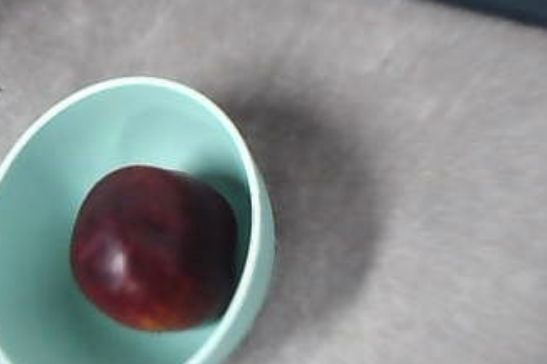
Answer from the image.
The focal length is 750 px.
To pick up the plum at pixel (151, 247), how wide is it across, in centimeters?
About 6.2 cm across.
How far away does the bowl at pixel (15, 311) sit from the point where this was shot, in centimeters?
Looks like 28.8 cm.
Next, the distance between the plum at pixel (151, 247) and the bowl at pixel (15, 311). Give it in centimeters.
Around 6.9 cm, point to point.
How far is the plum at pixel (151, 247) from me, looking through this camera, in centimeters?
About 25.2 cm from the camera.
